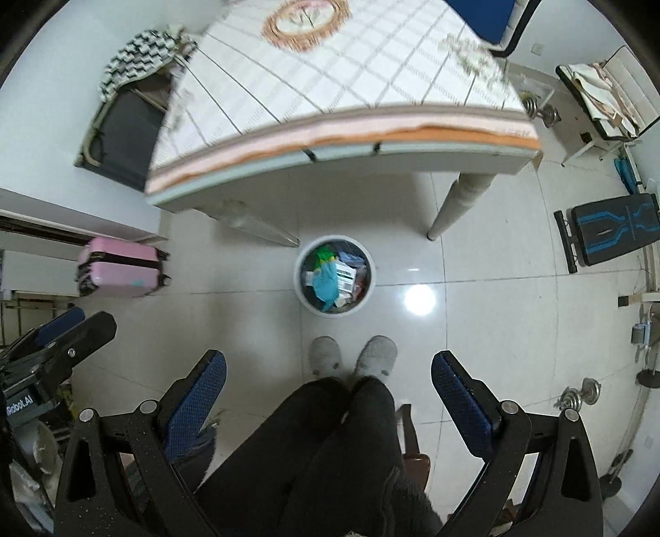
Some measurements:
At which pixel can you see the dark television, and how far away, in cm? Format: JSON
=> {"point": null, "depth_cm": null}
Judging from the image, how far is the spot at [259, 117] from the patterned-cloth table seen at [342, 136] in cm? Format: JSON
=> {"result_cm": 14.4}
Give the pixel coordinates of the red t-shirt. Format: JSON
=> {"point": null}
